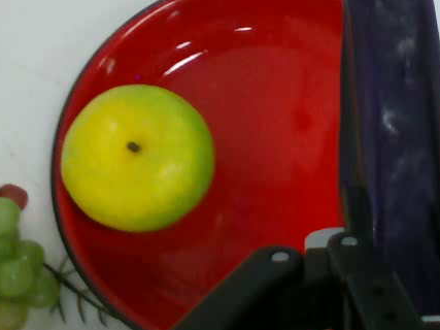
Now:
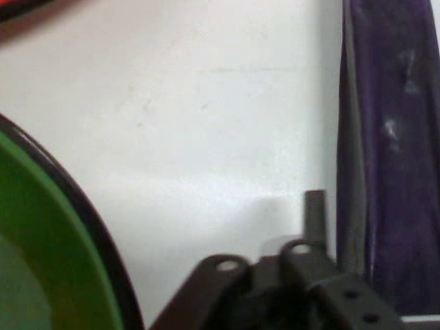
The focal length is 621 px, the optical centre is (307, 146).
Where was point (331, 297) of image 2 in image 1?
on the gripper
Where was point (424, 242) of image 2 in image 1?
moved
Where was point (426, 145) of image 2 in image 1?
moved
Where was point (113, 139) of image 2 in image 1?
out of view
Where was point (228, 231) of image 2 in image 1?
out of view
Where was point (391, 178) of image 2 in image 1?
moved
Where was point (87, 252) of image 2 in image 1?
out of view
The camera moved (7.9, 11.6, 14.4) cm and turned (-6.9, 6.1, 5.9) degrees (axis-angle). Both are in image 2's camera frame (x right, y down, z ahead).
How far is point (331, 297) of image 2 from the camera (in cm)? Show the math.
Match in image 1: it moves with the camera, so can't triangulate
Depth ≈ 11.8 cm
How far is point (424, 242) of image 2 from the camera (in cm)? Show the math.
Match in image 1: it moved, so can't triangulate
Depth ≈ 18.4 cm
